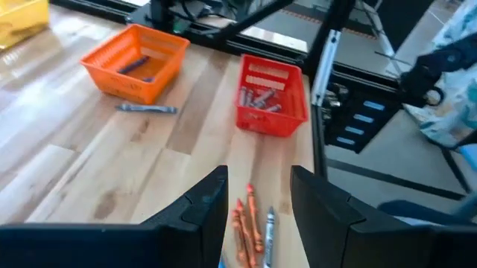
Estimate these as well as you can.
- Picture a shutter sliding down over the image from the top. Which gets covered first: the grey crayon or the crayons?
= the grey crayon
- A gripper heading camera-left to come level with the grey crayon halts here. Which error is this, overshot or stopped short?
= stopped short
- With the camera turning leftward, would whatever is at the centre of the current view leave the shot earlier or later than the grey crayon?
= earlier
